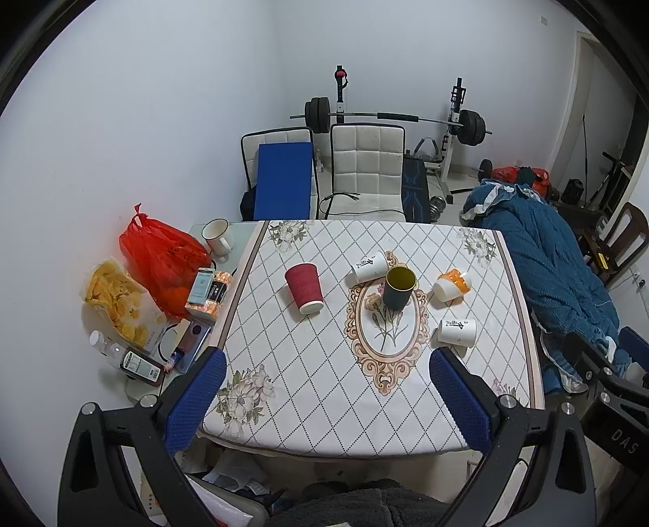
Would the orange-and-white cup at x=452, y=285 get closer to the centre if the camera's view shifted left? no
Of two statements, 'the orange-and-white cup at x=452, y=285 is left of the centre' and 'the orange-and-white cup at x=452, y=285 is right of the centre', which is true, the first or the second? the second
